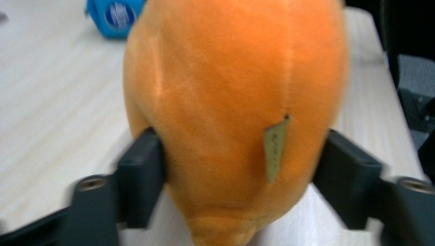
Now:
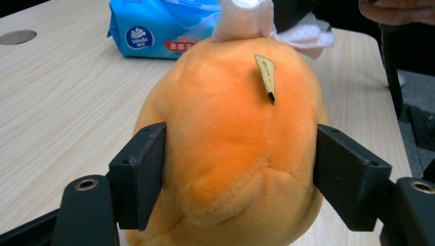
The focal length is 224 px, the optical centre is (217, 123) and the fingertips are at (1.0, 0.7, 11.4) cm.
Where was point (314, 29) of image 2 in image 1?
out of view
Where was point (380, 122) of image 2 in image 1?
[378, 98]
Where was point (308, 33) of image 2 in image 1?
out of view
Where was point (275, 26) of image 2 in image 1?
out of view
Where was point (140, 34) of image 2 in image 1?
[120, 11]
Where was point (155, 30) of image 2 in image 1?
[136, 6]
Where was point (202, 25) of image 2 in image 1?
out of view
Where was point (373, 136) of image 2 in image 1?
[373, 111]
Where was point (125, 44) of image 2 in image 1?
[105, 23]
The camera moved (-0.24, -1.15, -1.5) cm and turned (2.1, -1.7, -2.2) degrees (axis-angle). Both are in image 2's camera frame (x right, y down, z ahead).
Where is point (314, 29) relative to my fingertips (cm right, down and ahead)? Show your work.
Same point in image 1: out of view, so can't triangulate
Depth ≈ 13.3 cm
Right of the camera = (x - centre x) × depth / focal length = (314 - 217) × 13.3 / 224 = 5.8 cm
Down from the camera = (y - centre y) × depth / focal length = (29 - 123) × 13.3 / 224 = -5.6 cm
From the fingertips = (right, down, depth) - fingertips = (5.8, -5.6, 13.3) - (1.0, 0.7, 11.4) = (4.8, -6.3, 1.9) cm
Between the fingers? no
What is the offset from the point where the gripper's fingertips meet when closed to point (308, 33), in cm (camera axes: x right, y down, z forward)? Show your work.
Same point in image 1: out of view, so can't triangulate
Depth ≈ 13.1 cm
Right of the camera = (x - centre x) × depth / focal length = (308 - 217) × 13.1 / 224 = 5.3 cm
Down from the camera = (y - centre y) × depth / focal length = (33 - 123) × 13.1 / 224 = -5.3 cm
From the fingertips = (right, down, depth) - fingertips = (5.3, -5.3, 13.1) - (1.0, 0.7, 11.4) = (4.3, -6.0, 1.7) cm
Between the fingers? no
